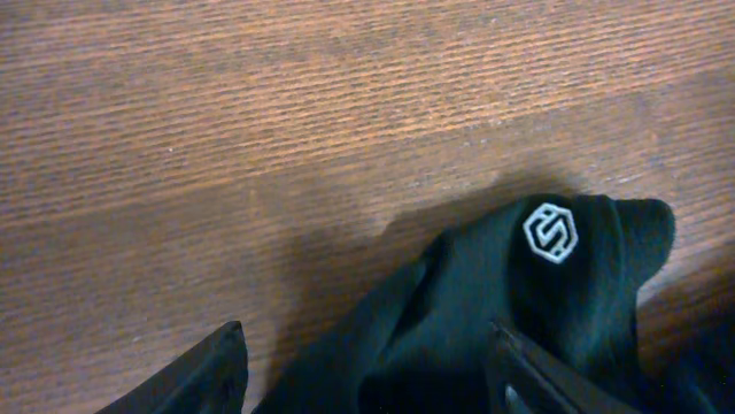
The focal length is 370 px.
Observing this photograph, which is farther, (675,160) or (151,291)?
(675,160)

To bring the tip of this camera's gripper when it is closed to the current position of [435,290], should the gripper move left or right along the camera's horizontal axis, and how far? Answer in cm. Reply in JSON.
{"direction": "right", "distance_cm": 2.3}

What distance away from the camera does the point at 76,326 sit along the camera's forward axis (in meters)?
0.118

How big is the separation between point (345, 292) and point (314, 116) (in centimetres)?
6.2

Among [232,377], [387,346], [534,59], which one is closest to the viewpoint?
[232,377]

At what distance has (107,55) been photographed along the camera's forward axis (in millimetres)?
125

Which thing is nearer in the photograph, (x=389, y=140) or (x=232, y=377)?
(x=232, y=377)

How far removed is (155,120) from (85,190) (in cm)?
3.2

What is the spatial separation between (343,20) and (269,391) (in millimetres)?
130

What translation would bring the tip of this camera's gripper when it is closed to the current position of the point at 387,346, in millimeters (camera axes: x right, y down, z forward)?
(7, 10, 23)

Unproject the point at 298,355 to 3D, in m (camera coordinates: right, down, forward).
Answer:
(-0.023, 0.048, 0.122)

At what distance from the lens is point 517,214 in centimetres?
12.4

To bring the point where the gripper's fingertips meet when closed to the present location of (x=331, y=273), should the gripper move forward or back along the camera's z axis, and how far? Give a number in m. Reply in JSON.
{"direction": "forward", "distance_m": 0.032}

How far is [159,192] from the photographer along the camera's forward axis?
12.3 cm

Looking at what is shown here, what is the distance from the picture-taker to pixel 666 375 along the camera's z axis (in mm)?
132

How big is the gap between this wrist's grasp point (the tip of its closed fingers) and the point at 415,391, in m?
0.039

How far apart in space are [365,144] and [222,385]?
3.36 inches

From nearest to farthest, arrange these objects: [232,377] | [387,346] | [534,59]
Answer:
[232,377] → [387,346] → [534,59]

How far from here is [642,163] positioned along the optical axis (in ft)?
0.465

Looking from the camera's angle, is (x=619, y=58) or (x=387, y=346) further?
(x=619, y=58)

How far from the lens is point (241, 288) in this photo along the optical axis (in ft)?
0.405

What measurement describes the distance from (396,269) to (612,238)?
69mm

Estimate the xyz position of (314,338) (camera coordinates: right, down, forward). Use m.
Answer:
(-0.018, 0.044, 0.125)

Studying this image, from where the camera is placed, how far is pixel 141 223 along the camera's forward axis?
12.2 centimetres

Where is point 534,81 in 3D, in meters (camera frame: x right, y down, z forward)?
(0.063, -0.048, 0.140)

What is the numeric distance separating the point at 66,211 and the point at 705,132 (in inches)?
9.24

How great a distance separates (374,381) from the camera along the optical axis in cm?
11.9
